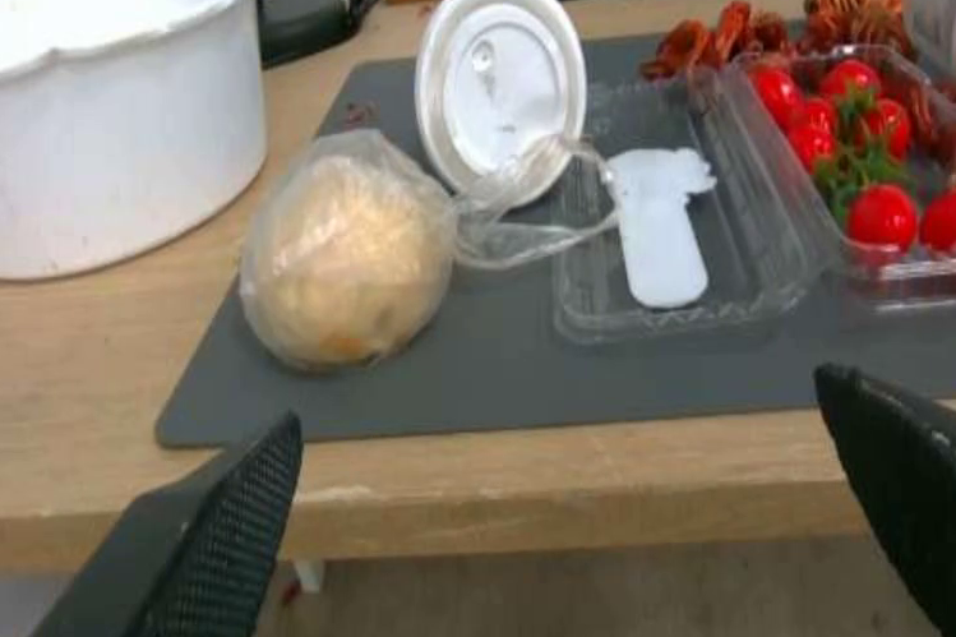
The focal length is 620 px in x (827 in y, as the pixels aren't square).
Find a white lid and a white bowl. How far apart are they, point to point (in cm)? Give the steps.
White lid: at (500, 82), depth ≈ 31.5 cm
White bowl: at (79, 104), depth ≈ 29.9 cm
Gap across the image ≈ 20.5 cm
Depth gap = 31.5 - 29.9 = 1.6 cm
Total distance = √(gap across the image² + depth gap²) = √(20.5² + 1.6²) = 20.6 cm
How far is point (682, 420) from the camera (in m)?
0.23
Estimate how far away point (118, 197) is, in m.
0.33
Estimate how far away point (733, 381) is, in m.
0.24
